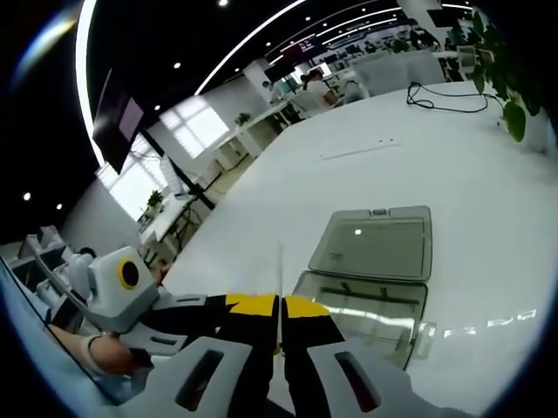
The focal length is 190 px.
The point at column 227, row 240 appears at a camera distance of 20.3 inches.
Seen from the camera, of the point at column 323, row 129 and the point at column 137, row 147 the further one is the point at column 137, row 147.
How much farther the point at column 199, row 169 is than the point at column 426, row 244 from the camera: 168.9 inches.
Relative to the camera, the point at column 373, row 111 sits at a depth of 23.7 inches.
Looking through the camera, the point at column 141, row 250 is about 118.1 inches away.
